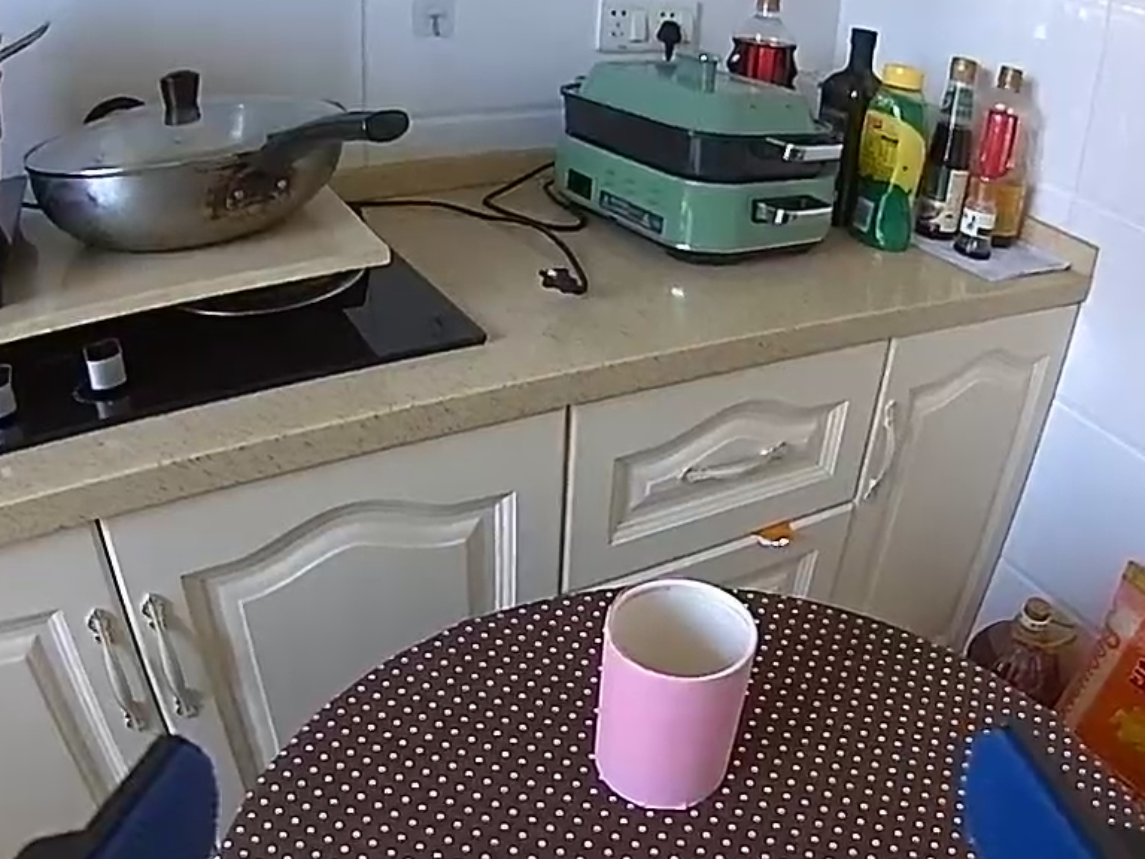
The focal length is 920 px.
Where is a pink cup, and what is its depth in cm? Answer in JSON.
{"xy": [708, 628], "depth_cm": 50.0}
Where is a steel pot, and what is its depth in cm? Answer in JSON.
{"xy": [219, 170], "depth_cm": 66.9}
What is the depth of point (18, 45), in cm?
65.2
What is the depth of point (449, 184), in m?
1.199
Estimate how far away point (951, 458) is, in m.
1.153
